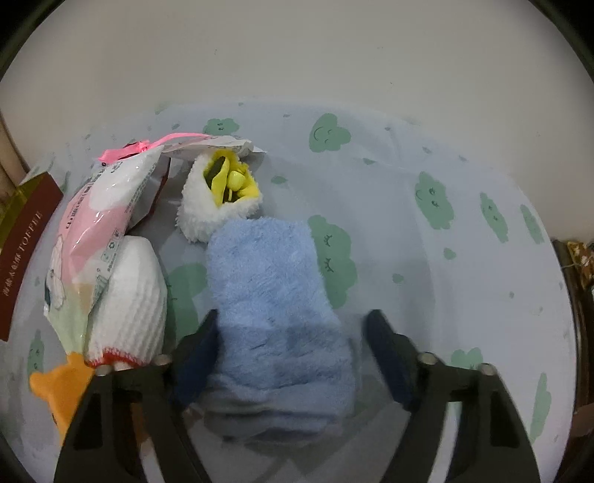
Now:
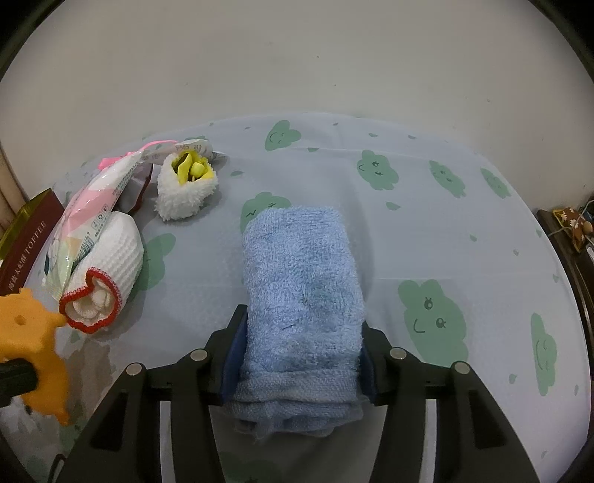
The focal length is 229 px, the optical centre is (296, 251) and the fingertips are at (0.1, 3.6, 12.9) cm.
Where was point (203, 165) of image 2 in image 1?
[244, 175]
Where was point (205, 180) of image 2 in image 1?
[249, 200]
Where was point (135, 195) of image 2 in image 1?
[149, 199]
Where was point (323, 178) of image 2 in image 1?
[382, 206]
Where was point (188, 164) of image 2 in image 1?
[225, 173]
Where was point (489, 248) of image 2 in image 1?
[521, 307]
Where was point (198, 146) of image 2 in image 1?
[237, 147]
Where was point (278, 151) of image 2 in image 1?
[326, 155]
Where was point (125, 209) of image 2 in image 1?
[137, 218]
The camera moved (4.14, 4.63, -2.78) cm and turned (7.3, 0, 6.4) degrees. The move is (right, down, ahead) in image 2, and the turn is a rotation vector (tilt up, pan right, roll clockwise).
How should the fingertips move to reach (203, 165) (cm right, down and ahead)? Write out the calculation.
Match in image 1: (244, 175)
Lens distortion: too large to triangulate
Estimated depth ≈ 17.4 cm
Right of the camera ≈ -7.9 cm
Down from the camera ≈ -7.3 cm
From the fingertips = (right, down, depth) - fingertips = (-7.9, -7.3, 17.4) - (0.1, 3.6, 12.9) = (-8.0, -10.9, 4.5) cm
Would closing now pinch that exact spot? no
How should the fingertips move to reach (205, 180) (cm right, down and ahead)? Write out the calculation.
Match in image 1: (249, 200)
Lens distortion: too large to triangulate
Estimated depth ≈ 16.7 cm
Right of the camera ≈ -7.3 cm
Down from the camera ≈ -5.7 cm
From the fingertips = (right, down, depth) - fingertips = (-7.3, -5.7, 16.7) - (0.1, 3.6, 12.9) = (-7.4, -9.3, 3.8) cm
Would closing now pinch that exact spot? no
